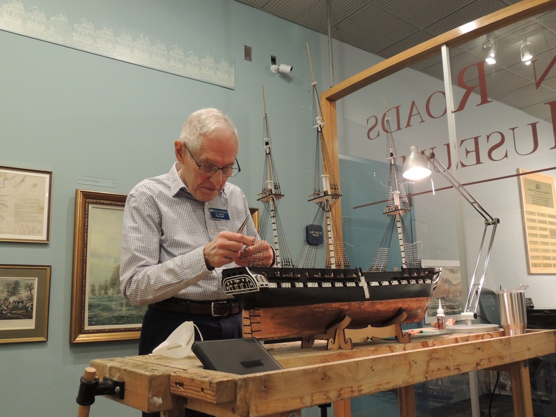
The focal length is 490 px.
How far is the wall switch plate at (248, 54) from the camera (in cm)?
373.4
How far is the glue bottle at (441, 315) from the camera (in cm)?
221.7
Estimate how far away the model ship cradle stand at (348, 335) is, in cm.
167.3
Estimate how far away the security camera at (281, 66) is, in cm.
385.9
